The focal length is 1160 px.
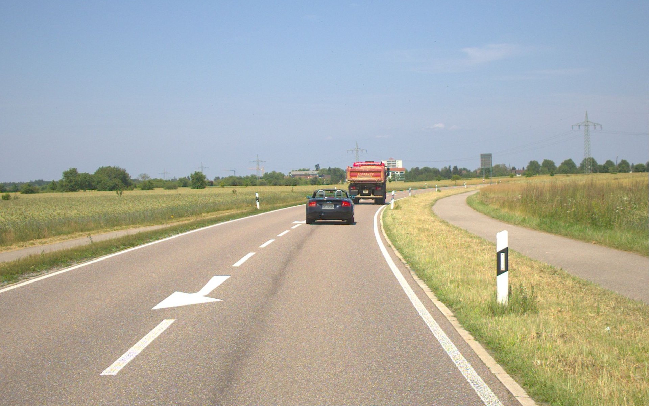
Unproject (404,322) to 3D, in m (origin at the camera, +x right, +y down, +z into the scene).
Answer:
(0.90, 1.34, 12.70)

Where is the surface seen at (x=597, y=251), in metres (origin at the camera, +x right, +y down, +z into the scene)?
(6.54, 1.25, 27.50)

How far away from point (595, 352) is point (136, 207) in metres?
51.1

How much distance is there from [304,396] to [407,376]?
1185 mm

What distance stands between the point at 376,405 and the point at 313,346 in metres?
2.75

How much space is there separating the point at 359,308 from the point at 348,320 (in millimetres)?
1355

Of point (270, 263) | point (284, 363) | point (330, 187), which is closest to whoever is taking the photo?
point (284, 363)

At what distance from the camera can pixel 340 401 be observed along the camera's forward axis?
26.7 feet

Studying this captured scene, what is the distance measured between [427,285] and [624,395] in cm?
969

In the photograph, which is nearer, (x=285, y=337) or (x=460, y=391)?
(x=460, y=391)

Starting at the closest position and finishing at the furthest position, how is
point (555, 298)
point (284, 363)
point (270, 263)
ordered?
point (284, 363) < point (555, 298) < point (270, 263)

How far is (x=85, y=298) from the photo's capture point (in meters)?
14.9

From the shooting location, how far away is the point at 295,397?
326 inches

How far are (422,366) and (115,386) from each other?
8.58 feet

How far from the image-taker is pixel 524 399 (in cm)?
827

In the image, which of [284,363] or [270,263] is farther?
[270,263]

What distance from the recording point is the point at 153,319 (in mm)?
12699

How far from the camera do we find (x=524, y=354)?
9.88 m

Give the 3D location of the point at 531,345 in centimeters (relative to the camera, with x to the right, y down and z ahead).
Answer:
(185, 129, 1025)

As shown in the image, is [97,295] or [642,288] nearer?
[97,295]

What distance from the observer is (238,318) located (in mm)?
12890

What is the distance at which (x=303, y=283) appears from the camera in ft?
57.4

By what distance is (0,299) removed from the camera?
14.8m
